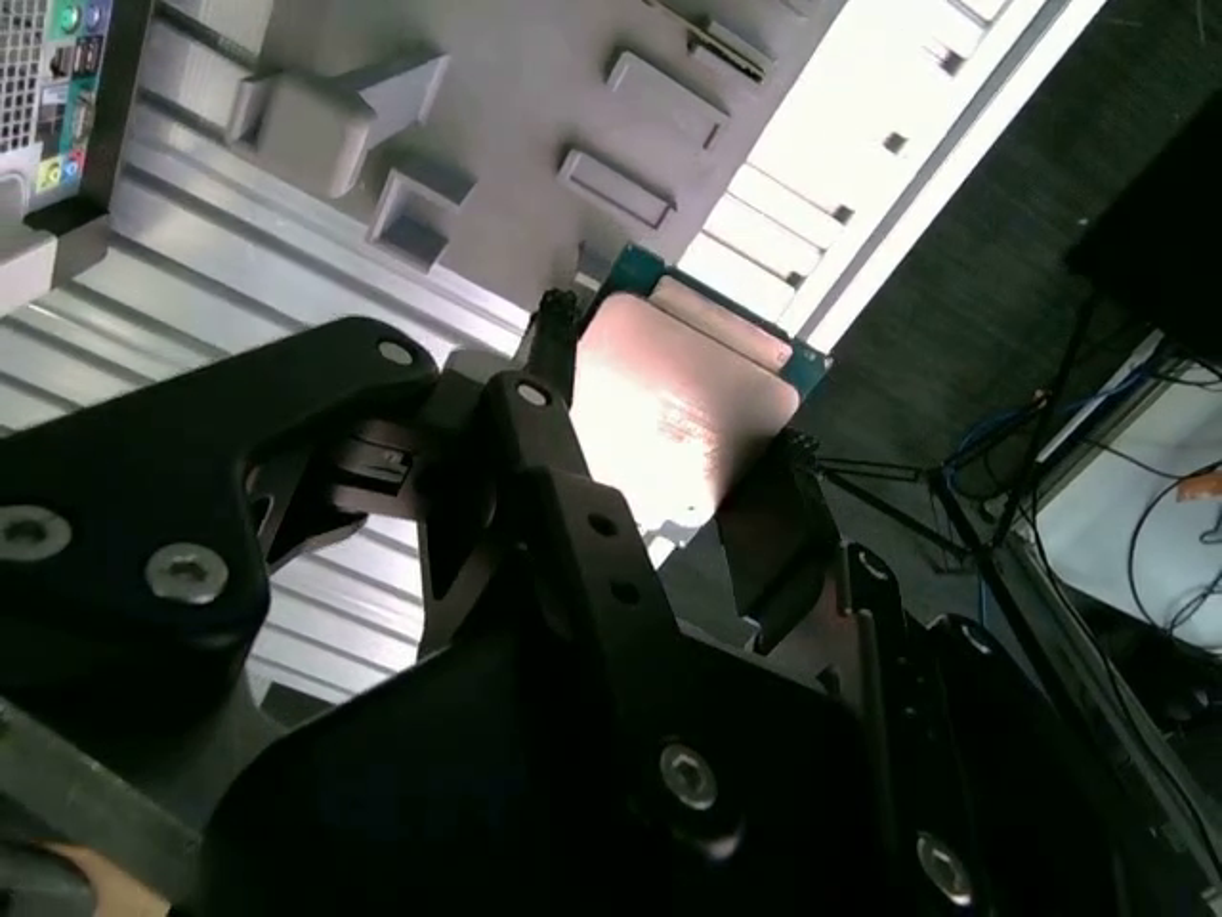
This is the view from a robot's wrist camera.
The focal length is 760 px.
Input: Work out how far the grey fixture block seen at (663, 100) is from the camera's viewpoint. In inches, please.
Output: ~13.3 in.
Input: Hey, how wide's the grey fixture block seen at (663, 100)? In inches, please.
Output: ~0.8 in.
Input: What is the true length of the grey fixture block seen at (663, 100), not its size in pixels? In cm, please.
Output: ~5.5 cm.
